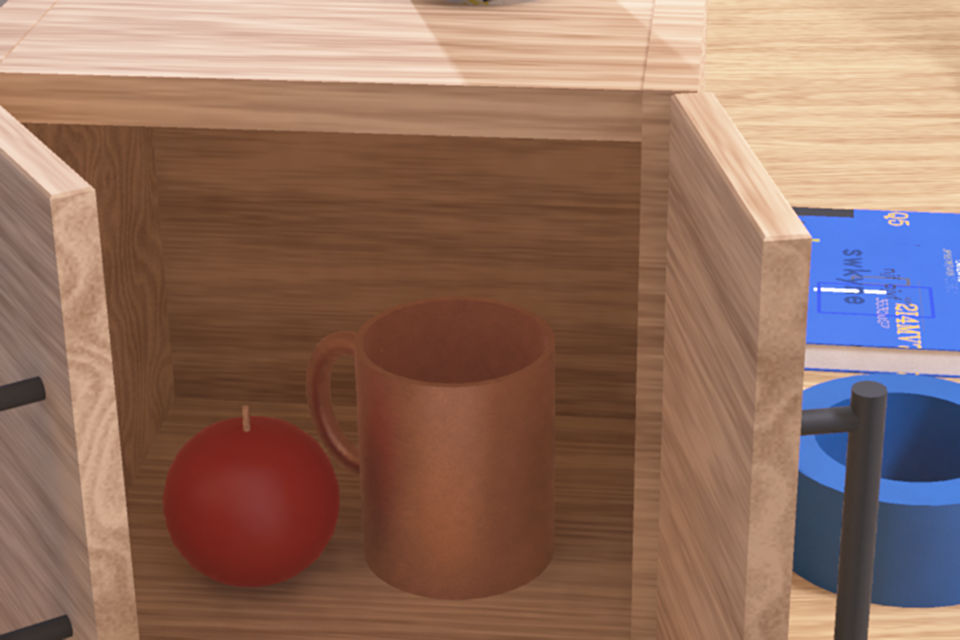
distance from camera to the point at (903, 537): 86.0 centimeters
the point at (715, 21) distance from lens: 153.0 centimeters
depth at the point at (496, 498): 83.5 centimeters
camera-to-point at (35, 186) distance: 64.9 centimeters
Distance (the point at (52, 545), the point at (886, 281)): 52.6 centimeters
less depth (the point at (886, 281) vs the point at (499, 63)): the point at (499, 63)
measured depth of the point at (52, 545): 72.9 centimeters
